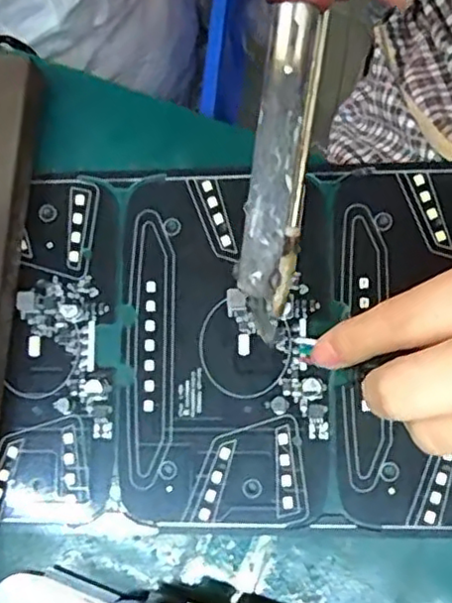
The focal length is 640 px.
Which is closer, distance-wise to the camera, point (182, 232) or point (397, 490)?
point (397, 490)

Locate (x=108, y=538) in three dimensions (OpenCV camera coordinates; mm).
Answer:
(-43, 87, 232)

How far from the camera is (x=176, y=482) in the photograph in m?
0.232

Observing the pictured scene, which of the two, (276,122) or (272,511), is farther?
(272,511)

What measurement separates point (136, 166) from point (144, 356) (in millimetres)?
75

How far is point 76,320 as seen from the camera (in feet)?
0.807

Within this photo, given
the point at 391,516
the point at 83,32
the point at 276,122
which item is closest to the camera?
the point at 276,122

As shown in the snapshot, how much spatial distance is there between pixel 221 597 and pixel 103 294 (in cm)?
12.0

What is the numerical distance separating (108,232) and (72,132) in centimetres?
4.5

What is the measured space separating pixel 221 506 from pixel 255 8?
95.8 cm

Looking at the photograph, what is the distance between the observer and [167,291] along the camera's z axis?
244 millimetres

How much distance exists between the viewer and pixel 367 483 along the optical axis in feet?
0.730

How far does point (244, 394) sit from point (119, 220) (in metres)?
0.083

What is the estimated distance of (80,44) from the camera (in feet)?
2.221

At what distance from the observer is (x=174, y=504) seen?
0.230m

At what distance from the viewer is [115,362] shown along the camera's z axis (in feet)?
0.791

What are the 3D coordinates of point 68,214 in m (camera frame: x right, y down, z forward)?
(-0.061, -0.033, 0.254)

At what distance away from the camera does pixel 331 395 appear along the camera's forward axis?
0.230 meters

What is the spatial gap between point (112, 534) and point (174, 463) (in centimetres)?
3.5

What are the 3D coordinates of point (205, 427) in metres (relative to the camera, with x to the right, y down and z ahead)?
(-0.008, 0.047, 0.233)

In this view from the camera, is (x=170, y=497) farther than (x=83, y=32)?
No

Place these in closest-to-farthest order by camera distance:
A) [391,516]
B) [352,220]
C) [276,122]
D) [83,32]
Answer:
[276,122]
[391,516]
[352,220]
[83,32]

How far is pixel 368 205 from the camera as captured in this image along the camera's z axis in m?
0.242
